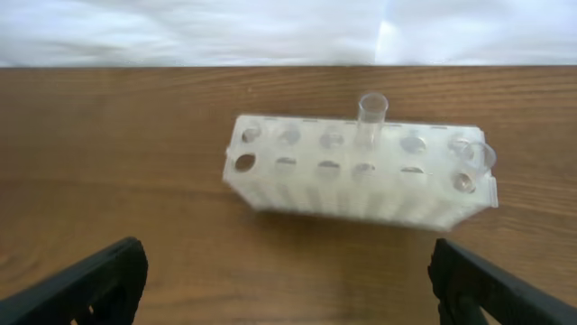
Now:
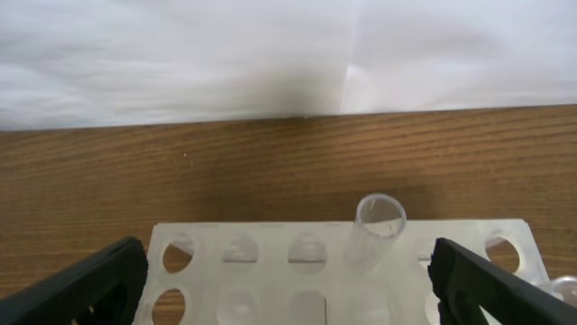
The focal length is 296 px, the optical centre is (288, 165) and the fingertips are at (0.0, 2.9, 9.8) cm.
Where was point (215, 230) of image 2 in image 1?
[274, 122]
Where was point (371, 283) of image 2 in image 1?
[369, 159]
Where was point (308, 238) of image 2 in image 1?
[333, 131]
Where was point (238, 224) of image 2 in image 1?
[289, 120]
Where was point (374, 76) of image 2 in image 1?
[401, 31]
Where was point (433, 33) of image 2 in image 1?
out of view
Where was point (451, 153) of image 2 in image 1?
[464, 101]
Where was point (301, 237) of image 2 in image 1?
[328, 130]
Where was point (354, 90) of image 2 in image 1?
[386, 44]
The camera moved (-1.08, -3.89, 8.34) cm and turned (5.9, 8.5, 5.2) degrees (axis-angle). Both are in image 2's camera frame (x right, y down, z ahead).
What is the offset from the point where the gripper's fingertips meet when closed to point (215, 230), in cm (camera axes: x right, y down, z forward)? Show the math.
Match in image 1: (274, 122)
Lens distortion: small
Without the rotation = (274, 122) rotated by (-5.9, -8.5, -5.2) degrees = (227, 156)
Shift in y = 156 - 230 = -74 px
Pixels from centre = 156 - 165 = -9 px
Depth = (focal length · move down - pixels from centre · move ahead) / shift = (296 · (-3.89) - (-9) · 8.34) / (-74) = (-1151.44 - (-75.06)) / (-74) = -1076.38 / (-74) = 14.5 cm
Right of the camera = (x - centre x) · depth / focal length = (215 - 288) · 14.5 / 296 = -3.6 cm
Down from the camera = (y - centre y) · depth / focal length = (230 - 165) · 14.5 / 296 = 3.2 cm
Offset = (right, down, depth) - fingertips = (-3.6, 3.2, 14.5) - (0.0, 2.9, 9.8) = (-3.6, 0.3, 4.7) cm
Between the fingers? no
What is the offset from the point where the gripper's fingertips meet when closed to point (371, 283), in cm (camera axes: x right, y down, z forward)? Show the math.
Match in image 1: (369, 159)
Lens distortion: small
Without the rotation = (369, 159) rotated by (-5.9, -8.5, -5.2) degrees = (324, 184)
Shift in y = 184 - 283 = -99 px
Pixels from centre = 184 - 165 = 19 px
Depth = (focal length · move down - pixels from centre · move ahead) / shift = (296 · (-3.89) - 19 · 8.34) / (-99) = (-1151.44 - 158.46) / (-99) = -1309.9 / (-99) = 13.2 cm
Right of the camera = (x - centre x) · depth / focal length = (371 - 288) · 13.2 / 296 = 3.7 cm
Down from the camera = (y - centre y) · depth / focal length = (283 - 165) · 13.2 / 296 = 5.3 cm
Offset = (right, down, depth) - fingertips = (3.7, 5.3, 13.2) - (0.0, 2.9, 9.8) = (3.7, 2.4, 3.4) cm
Between the fingers? no
